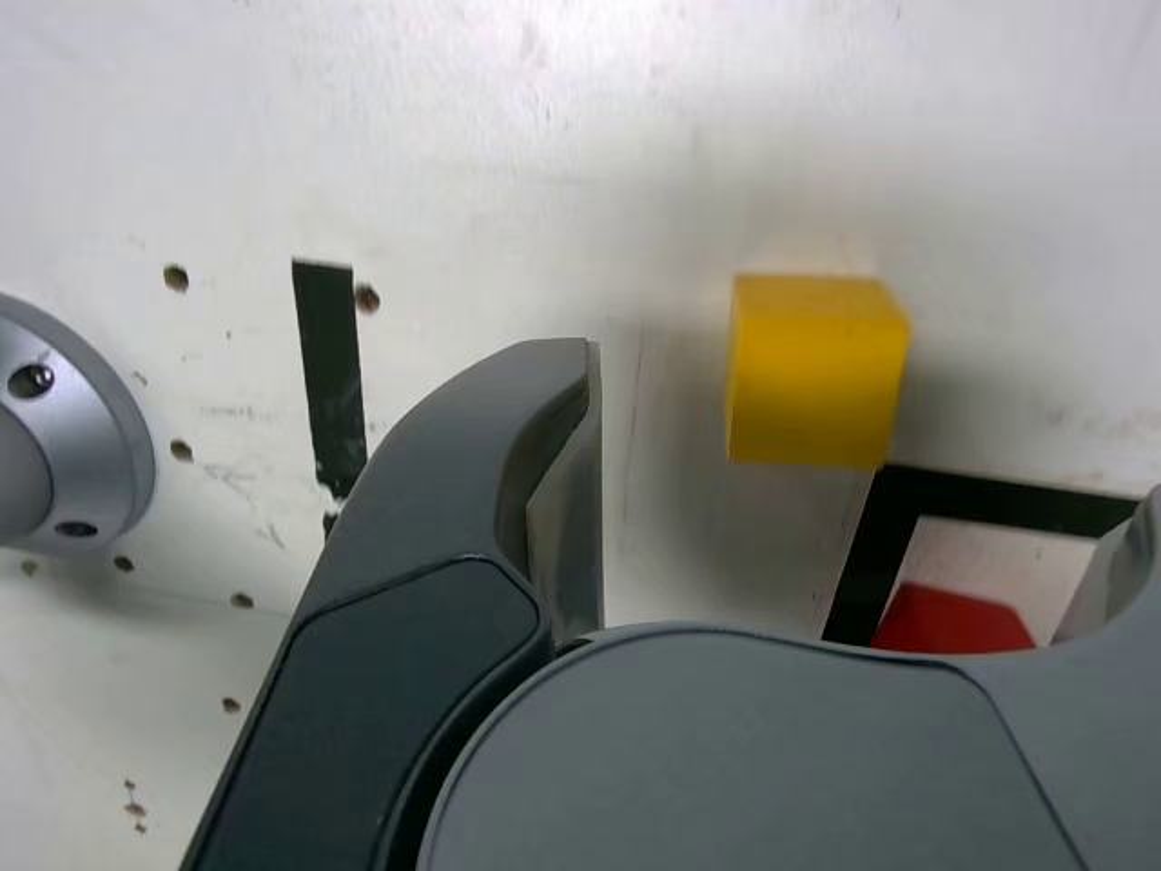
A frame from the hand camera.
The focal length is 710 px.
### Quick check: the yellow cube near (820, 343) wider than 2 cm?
Yes.

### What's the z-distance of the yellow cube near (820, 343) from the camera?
~17.2 cm.

